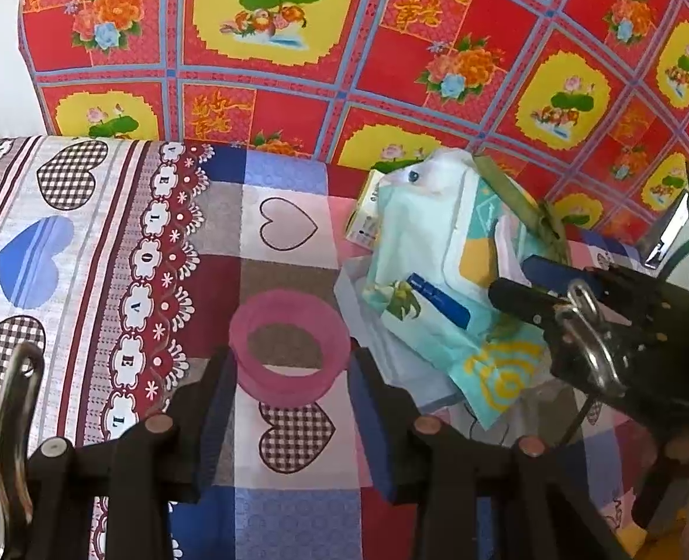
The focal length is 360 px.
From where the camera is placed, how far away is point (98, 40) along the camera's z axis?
188 millimetres

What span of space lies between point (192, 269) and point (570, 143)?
406mm

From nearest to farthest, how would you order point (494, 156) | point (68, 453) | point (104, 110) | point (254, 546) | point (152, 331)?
point (68, 453)
point (254, 546)
point (152, 331)
point (104, 110)
point (494, 156)

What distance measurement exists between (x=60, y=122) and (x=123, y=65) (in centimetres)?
10.5

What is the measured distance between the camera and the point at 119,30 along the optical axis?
18.7 cm

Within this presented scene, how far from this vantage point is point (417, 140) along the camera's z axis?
0.33 meters

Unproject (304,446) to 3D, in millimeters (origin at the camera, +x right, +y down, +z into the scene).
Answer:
(-21, 101, 200)

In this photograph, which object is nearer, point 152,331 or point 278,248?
point 152,331

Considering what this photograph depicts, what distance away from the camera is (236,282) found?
0.797ft

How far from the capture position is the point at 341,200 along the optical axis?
316mm

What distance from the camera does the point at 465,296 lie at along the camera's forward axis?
21.4cm

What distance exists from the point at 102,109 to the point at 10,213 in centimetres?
13.0

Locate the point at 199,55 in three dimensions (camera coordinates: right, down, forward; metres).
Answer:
(-0.109, -0.180, 0.228)

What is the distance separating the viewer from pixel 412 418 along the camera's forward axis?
0.286ft

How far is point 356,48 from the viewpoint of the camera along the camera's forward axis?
0.24 metres

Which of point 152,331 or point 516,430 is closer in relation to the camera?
point 152,331

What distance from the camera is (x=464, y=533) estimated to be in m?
0.05

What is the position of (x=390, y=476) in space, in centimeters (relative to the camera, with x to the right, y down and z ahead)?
(1.2, 4.4, 7.1)

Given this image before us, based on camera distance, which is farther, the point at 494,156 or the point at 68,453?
the point at 494,156

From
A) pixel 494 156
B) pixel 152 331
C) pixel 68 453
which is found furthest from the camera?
pixel 494 156

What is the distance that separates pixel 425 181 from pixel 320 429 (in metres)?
0.18

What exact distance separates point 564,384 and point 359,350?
0.885 feet

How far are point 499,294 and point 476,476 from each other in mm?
141
